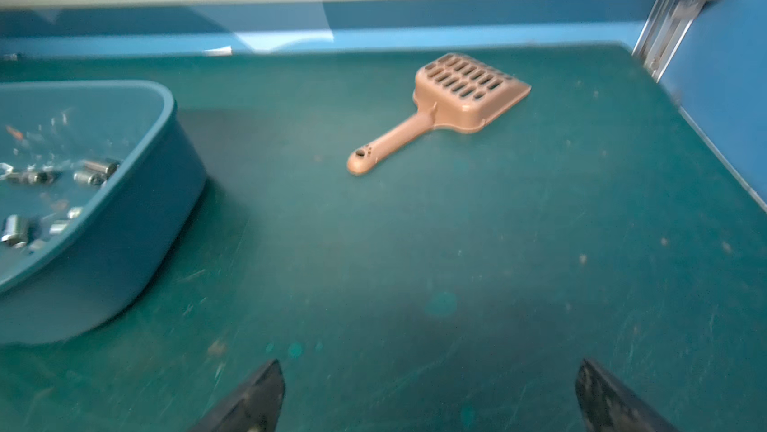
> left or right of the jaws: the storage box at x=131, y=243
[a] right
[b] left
[b]
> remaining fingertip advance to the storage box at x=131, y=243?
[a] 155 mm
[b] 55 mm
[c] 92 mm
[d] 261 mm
[c]
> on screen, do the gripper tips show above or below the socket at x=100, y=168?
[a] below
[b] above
[a]
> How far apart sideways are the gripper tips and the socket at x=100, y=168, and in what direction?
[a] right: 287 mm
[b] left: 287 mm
[b]
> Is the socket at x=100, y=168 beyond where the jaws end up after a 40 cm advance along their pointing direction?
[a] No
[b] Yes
[a]
